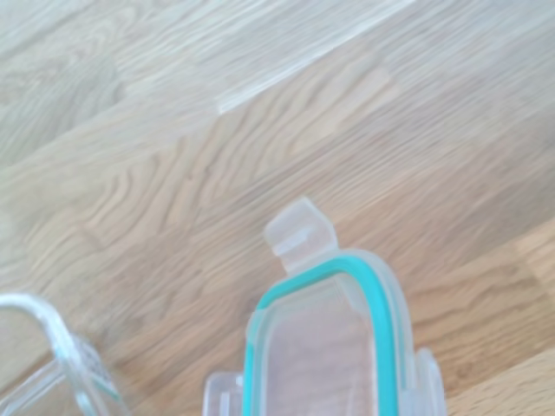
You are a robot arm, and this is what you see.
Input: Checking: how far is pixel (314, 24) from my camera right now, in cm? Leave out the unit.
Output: 33.2
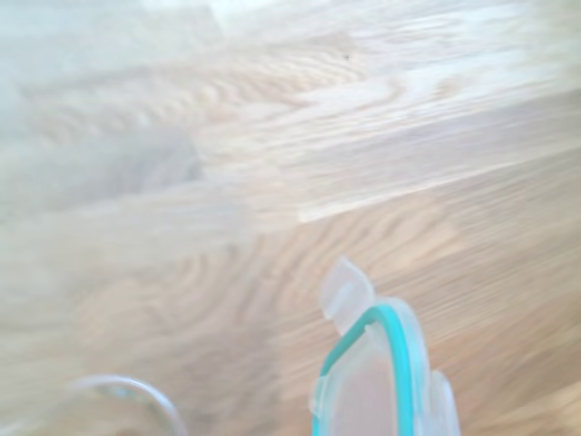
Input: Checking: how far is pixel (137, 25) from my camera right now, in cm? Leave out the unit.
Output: 43.1
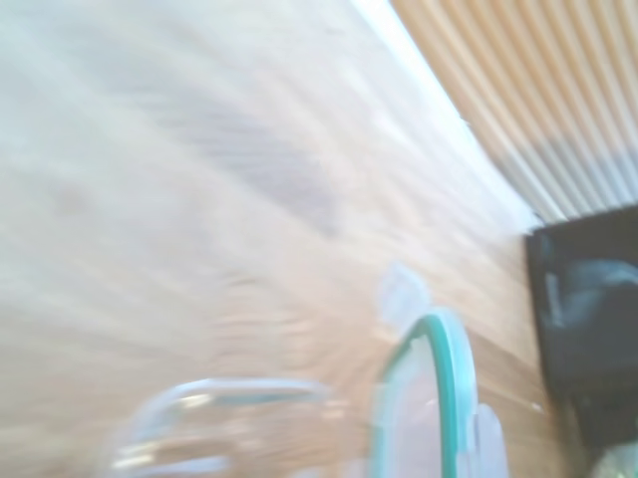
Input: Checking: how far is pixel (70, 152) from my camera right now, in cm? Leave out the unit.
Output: 26.5
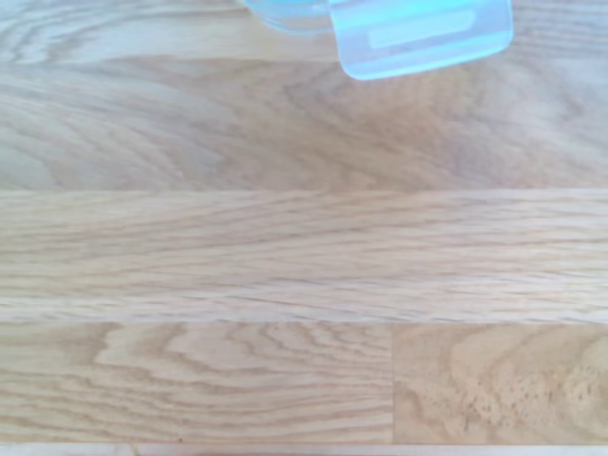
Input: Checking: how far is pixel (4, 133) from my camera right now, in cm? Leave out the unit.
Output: 22.2
